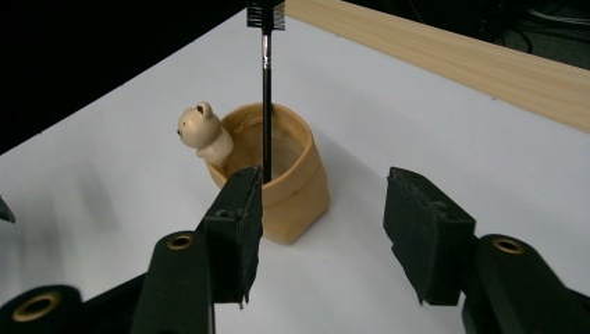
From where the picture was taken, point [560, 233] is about 18.4 centimeters away.
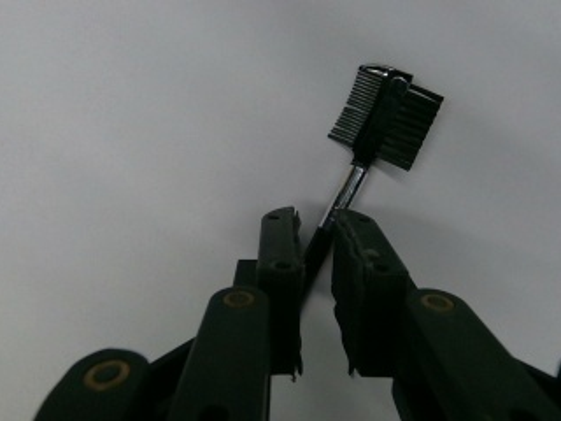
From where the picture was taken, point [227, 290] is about 7.0 centimeters away.
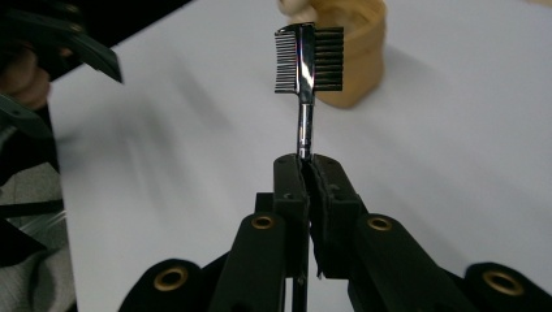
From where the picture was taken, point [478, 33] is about 27.6 centimeters away.
